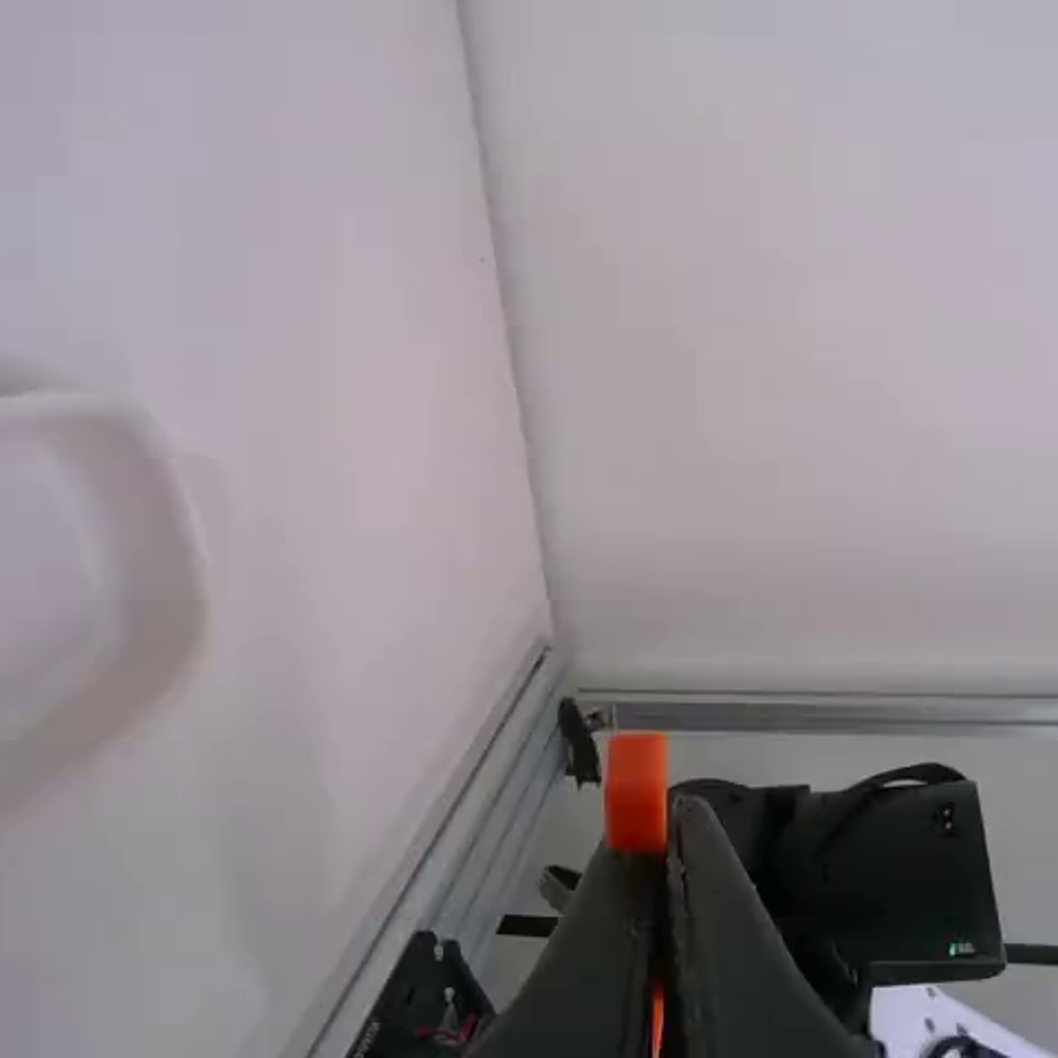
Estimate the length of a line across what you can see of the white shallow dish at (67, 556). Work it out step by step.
Actual span ~ 14.5 cm
Edges: (68, 393), (68, 765)
Span in pixels = 765 - 393 = 372 px
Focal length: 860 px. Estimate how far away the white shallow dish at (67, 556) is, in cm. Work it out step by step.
Depth = focal length * actual span / span in pixels = 860 * 14.5 / 372 = 33.5 cm
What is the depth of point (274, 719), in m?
0.50
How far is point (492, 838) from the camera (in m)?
0.73
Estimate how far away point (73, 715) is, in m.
0.35
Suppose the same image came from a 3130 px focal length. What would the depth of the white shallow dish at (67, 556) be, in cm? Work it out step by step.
Depth = focal length * actual span / span in pixels = 3130 * 14.5 / 372 = 122.0 cm
